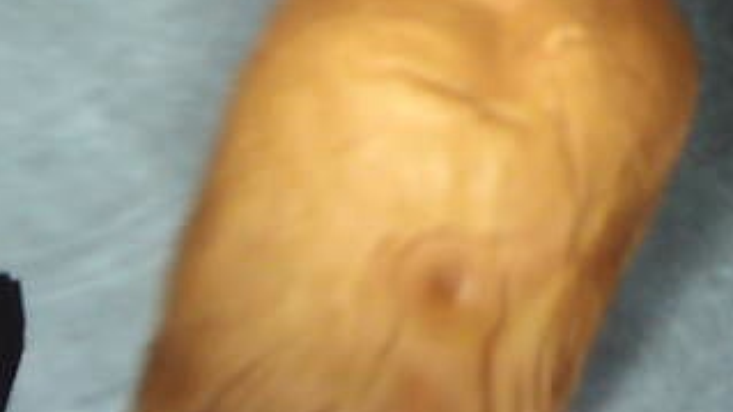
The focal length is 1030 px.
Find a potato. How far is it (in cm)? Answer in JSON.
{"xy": [460, 118], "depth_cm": 9.6}
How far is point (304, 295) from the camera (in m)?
0.099
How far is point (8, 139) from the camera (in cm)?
15.6
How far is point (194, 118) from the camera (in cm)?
15.1
